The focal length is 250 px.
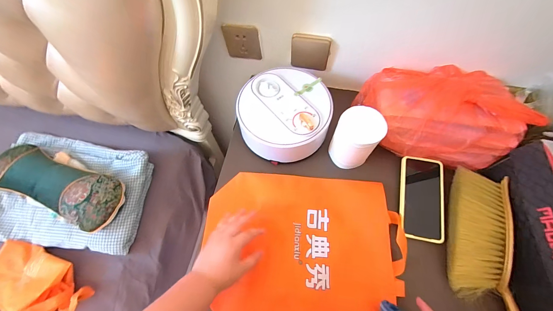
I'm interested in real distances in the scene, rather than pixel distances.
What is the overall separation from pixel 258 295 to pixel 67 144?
30.96 inches

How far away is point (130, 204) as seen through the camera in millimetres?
679

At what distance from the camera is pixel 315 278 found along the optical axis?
1.500ft

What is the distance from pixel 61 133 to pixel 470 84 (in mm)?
1207

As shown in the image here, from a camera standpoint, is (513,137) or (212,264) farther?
(513,137)

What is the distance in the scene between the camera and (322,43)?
0.53 meters

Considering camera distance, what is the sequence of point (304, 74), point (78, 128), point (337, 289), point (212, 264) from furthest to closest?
point (78, 128) → point (304, 74) → point (337, 289) → point (212, 264)

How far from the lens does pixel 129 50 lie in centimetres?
47.9

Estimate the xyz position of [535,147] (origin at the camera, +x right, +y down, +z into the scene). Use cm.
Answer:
(44.1, -1.3, 42.5)

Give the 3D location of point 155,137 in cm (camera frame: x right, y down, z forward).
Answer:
(-40.2, -5.8, 82.9)

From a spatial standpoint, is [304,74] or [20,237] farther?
[20,237]

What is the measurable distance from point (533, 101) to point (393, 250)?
0.42m

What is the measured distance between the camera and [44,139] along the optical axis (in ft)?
2.62

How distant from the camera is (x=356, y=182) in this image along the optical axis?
521 millimetres

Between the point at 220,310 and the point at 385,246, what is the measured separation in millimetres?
322

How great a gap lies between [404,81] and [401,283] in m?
0.39

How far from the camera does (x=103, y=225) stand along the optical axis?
635mm

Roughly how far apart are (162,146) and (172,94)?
0.24 metres

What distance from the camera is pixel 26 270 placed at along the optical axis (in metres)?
0.64

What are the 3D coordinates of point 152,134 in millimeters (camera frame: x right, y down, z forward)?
(-409, -70, 823)

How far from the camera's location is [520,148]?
1.488 ft

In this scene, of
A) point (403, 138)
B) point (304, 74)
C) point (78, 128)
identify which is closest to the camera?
point (403, 138)

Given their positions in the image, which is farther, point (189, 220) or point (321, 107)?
point (189, 220)
